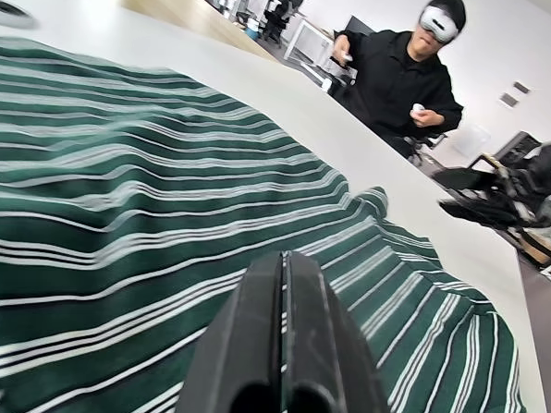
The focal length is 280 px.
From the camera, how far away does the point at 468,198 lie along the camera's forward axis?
33.2 centimetres

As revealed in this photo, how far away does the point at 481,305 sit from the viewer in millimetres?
304

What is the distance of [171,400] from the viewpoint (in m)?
0.12

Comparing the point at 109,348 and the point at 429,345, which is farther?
the point at 429,345

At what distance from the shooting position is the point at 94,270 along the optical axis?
0.14 m

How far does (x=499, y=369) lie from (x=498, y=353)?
1.9cm

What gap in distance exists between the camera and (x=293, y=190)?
0.31 m

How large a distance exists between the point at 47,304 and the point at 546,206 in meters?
0.44

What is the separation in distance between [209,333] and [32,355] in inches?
3.83

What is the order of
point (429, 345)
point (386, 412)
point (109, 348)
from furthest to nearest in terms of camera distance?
point (429, 345) > point (109, 348) > point (386, 412)

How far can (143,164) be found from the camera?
0.700 ft

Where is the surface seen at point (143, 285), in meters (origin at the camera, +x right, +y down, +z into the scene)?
(-0.072, 0.043, 0.149)

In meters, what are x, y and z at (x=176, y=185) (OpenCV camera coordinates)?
(-0.077, -0.016, 0.219)

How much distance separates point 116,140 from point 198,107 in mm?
140

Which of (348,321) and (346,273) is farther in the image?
(346,273)

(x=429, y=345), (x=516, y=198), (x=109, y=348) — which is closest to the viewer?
(x=109, y=348)

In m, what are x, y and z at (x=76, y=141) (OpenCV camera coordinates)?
(-0.140, -0.045, 0.202)

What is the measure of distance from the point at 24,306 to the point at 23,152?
4.23 inches

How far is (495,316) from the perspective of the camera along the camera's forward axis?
0.28 meters

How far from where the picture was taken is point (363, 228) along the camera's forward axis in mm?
326

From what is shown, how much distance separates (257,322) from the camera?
0.06m

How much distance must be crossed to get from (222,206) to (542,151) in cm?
36.0
